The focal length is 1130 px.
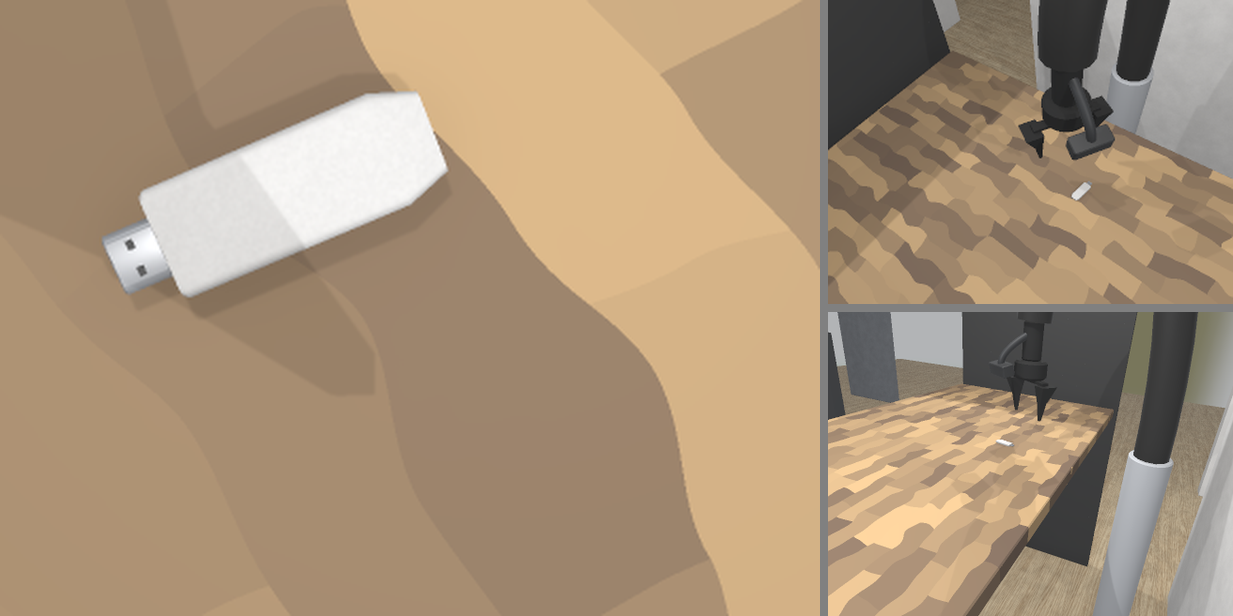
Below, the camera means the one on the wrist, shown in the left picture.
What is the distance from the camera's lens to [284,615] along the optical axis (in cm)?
15.9

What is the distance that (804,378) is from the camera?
0.524 feet

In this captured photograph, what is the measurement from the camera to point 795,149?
15.4 cm

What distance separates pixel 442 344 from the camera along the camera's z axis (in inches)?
6.08

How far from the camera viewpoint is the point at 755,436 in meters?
0.160

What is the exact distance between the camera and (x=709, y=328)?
0.157 metres
